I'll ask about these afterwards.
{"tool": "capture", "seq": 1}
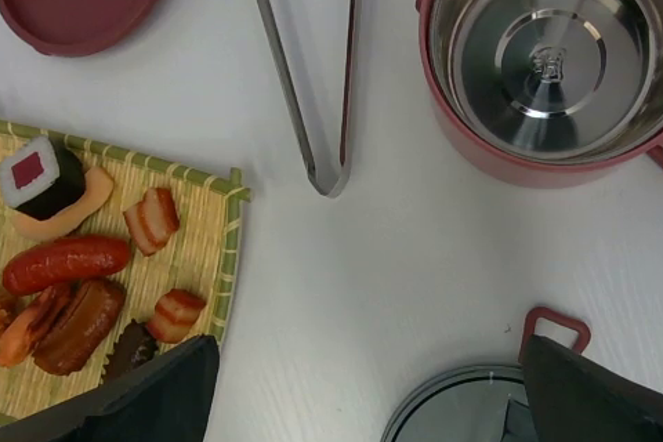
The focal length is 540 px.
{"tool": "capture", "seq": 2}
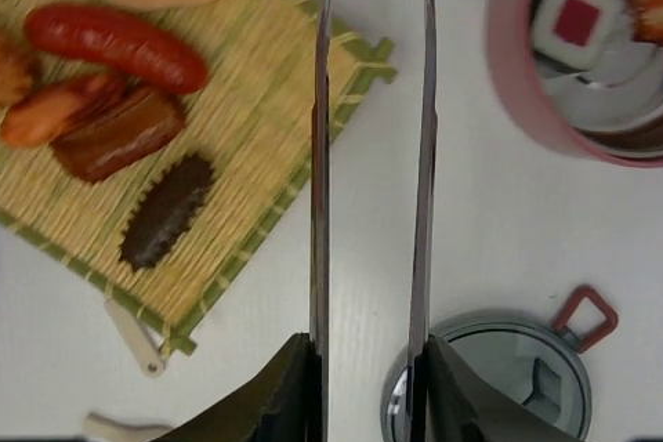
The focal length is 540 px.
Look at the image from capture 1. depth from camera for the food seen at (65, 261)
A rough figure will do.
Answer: 34 cm
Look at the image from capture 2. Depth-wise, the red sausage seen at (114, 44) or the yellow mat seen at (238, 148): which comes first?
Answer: the red sausage
